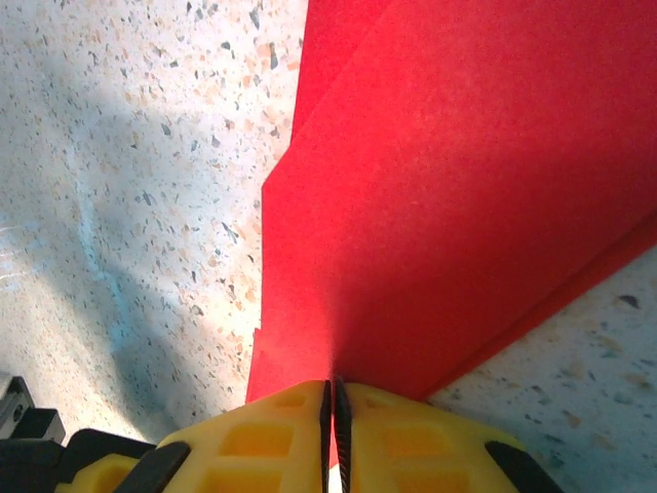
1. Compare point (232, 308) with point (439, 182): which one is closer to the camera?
Point (439, 182) is closer to the camera.
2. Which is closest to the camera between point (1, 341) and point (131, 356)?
Closer: point (131, 356)
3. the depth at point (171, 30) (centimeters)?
Around 9.7cm.
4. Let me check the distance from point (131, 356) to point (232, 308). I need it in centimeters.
Roughly 8.7cm in a straight line.
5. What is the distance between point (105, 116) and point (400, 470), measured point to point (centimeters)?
13.2cm or so.
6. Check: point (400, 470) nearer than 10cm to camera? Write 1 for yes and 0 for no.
1
